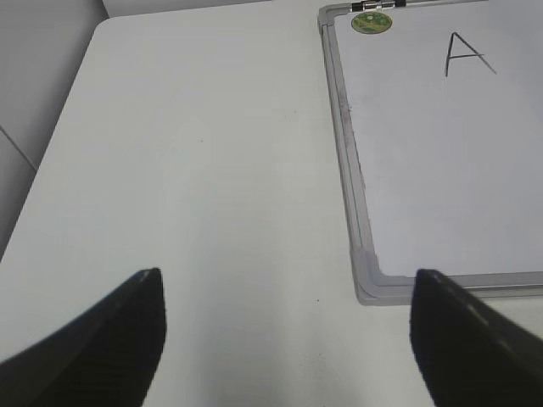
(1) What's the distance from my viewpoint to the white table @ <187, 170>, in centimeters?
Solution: 45.8 centimeters
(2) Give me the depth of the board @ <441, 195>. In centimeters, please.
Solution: 40.1 centimeters
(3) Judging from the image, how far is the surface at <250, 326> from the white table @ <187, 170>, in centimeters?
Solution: 19.0 centimeters
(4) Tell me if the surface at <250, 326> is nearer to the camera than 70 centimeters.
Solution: Yep
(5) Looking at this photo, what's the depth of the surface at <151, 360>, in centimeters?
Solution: 11.0 centimeters
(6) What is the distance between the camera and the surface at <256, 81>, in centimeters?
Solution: 53.9 centimeters
